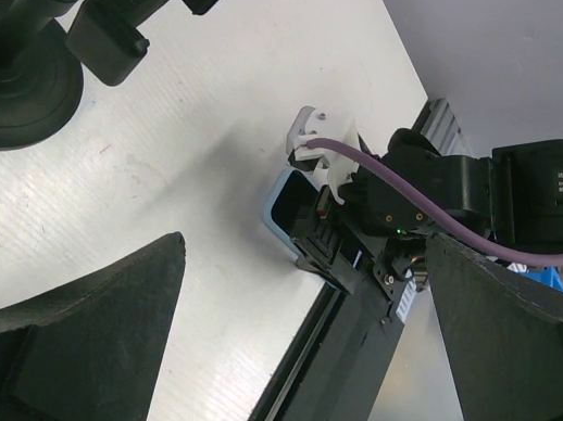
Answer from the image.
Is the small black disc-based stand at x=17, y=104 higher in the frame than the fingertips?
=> Yes.
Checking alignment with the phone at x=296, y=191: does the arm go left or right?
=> Left.
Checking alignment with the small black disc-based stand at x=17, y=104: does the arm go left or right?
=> Left.
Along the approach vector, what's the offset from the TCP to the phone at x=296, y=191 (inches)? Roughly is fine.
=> 9 in.
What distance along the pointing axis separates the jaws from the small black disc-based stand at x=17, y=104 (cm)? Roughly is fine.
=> 14 cm.
